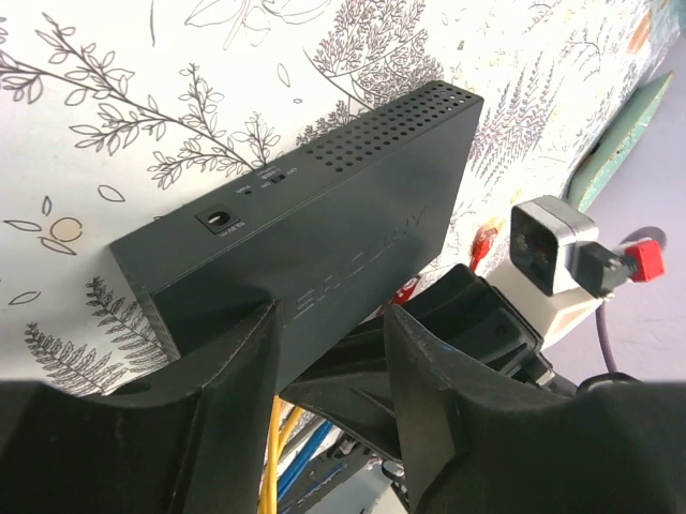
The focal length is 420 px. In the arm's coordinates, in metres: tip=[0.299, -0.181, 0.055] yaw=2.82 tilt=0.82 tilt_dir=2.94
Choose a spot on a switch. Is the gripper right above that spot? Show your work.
Switch: at (322, 203)
Going straight down, the gripper lands at: (298, 287)
Error right in the image ≈ 0.012 m
Error up in the image ≈ 0.034 m
Image right, in the arm's axes = (cos(yaw), sin(yaw)) = (cos(2.82), sin(2.82)) = (-0.949, 0.316)
Image up, in the arm's axes = (-sin(yaw), cos(yaw)) = (-0.316, -0.949)
Move = error right × image right + error up × image up = 0.012 × (-0.949, 0.316) + 0.034 × (-0.316, -0.949) = (-0.022, -0.028) m
Goal = tip + move = (0.299, -0.181) + (-0.022, -0.028) = (0.277, -0.209) m
Length of the move = √((-0.022)² + (-0.028)²) = 0.036 m
Lined up (within 0.02 m)? 0.036 ≥ 0.02, so no
